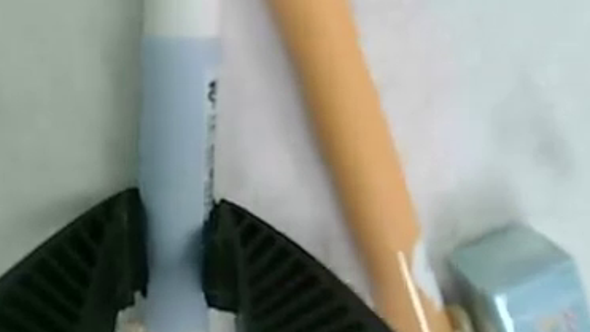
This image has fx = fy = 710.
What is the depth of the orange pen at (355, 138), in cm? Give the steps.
Actual size ≈ 1.2 cm
Edge pixels: (320, 150), (388, 128)
Size in the image = √((388 − 320)² + (150 − 128)²) = 71 px
Distance from the camera = focal length × actual size ÷ size in the image = 710 × 1.2 ÷ 71 = 12.0 cm
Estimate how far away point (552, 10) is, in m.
0.117
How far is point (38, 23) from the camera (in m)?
0.114
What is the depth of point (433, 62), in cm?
11.8
